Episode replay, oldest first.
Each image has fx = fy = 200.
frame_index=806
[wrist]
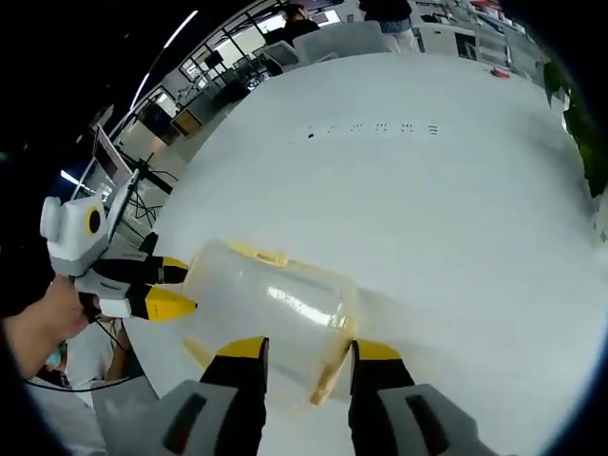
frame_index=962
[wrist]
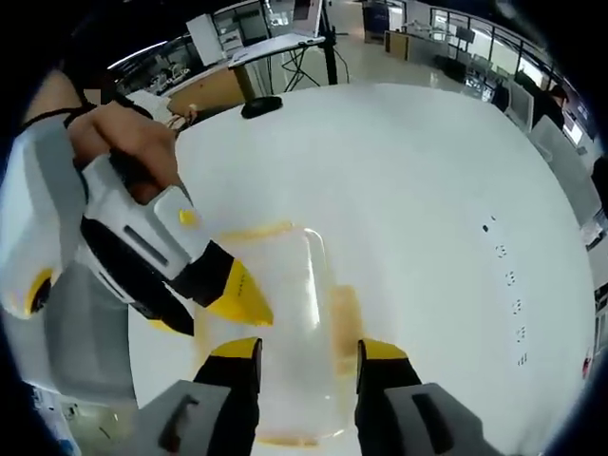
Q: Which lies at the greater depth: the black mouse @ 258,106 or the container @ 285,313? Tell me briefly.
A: The black mouse lies farther out.
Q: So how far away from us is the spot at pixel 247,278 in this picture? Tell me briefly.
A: Maybe 104 mm.
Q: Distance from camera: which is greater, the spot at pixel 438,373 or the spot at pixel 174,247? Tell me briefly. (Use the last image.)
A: My answer is the spot at pixel 438,373.
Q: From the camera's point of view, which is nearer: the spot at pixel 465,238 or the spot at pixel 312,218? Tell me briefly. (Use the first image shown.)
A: The spot at pixel 465,238 is closest.
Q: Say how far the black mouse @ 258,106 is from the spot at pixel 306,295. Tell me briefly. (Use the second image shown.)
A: It comes to 424 mm.
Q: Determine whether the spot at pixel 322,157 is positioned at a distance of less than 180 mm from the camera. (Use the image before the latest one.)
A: No.
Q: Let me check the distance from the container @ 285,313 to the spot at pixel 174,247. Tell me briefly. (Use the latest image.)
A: That's roughly 159 mm.
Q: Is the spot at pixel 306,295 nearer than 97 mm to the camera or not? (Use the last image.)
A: No.
